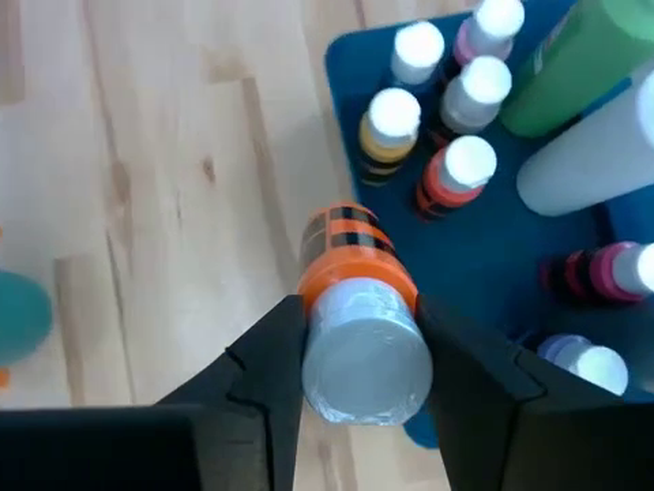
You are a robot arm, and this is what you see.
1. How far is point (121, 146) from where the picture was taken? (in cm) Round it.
Depth: 34 cm.
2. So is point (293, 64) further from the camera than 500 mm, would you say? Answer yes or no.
no
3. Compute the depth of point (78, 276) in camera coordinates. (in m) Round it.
Somewhere near 0.33 m.
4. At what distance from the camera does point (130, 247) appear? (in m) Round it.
The depth is 0.33 m.
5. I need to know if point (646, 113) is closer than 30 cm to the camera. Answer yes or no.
yes
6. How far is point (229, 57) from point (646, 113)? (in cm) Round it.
Roughly 28 cm in a straight line.
